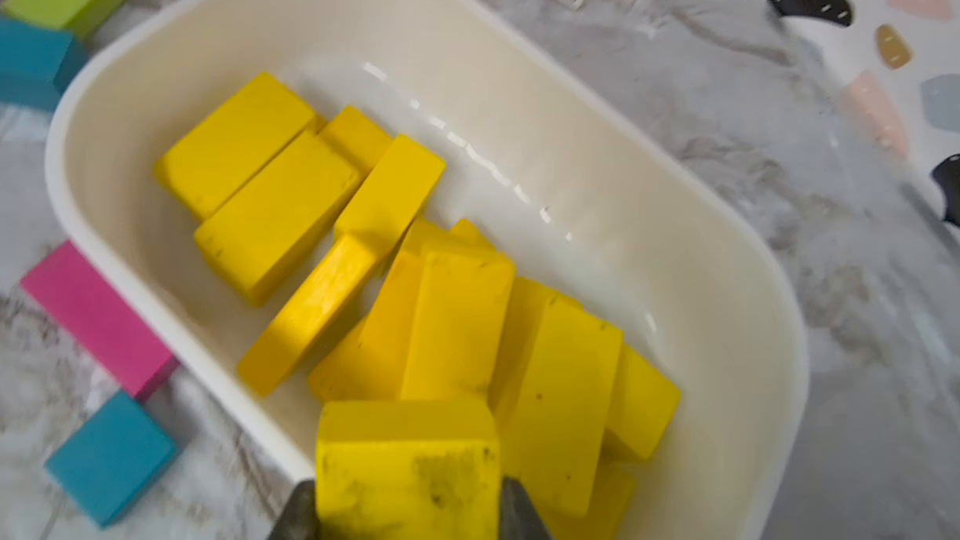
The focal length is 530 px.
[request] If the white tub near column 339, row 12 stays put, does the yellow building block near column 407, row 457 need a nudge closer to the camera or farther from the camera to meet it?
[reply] Farther.
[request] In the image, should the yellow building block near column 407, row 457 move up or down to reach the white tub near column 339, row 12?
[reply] Up.
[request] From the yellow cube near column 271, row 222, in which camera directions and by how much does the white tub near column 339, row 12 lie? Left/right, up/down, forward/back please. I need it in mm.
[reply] Right 19 millimetres / up 86 millimetres / forward 44 millimetres.
